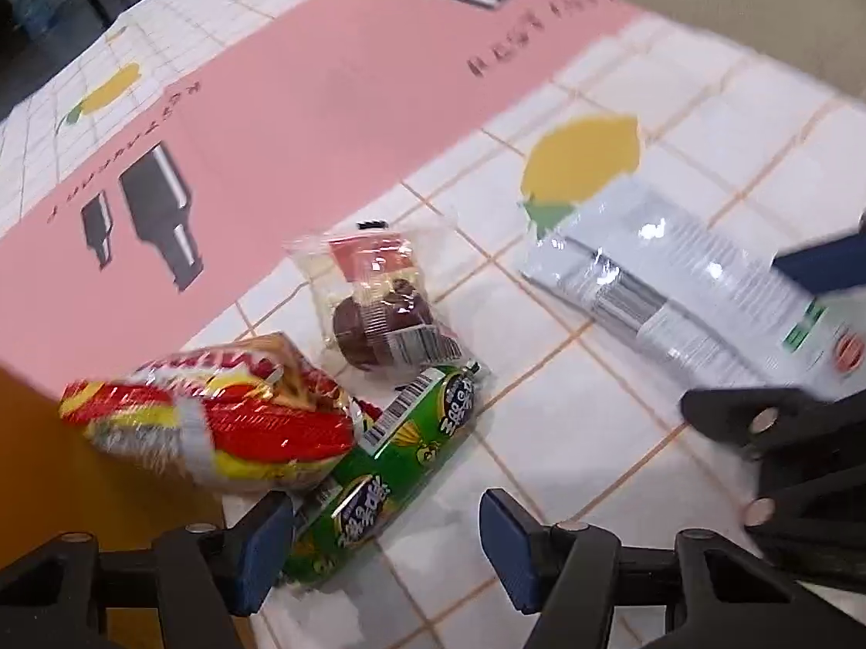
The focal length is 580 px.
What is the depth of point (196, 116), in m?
0.380
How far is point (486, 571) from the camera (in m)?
0.166
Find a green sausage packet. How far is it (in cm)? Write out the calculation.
Pixel: (376, 478)
Edge pixels: (287, 579), (476, 364)
Size in pixels = √((476 - 287)² + (579 - 364)²) = 286 px
True size ≈ 9.1 cm
Distance = focal length × true size / size in pixels = 580 × 9.1 / 286 = 18.5 cm
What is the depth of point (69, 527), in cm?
12.8
